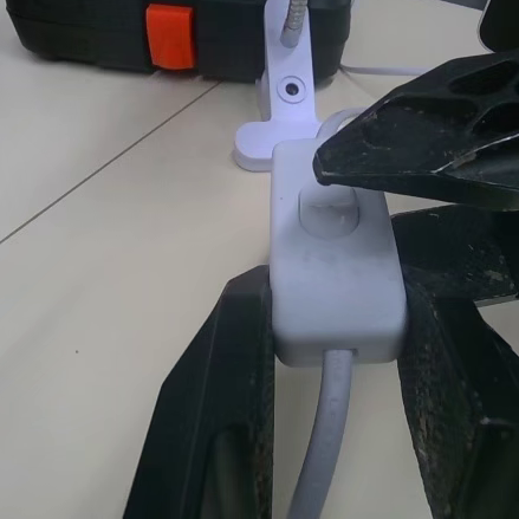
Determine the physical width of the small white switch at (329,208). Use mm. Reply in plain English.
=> The span of the small white switch at (329,208) from edge to edge is 11 millimeters.
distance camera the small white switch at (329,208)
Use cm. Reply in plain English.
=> The small white switch at (329,208) is at a depth of 8.7 centimeters.
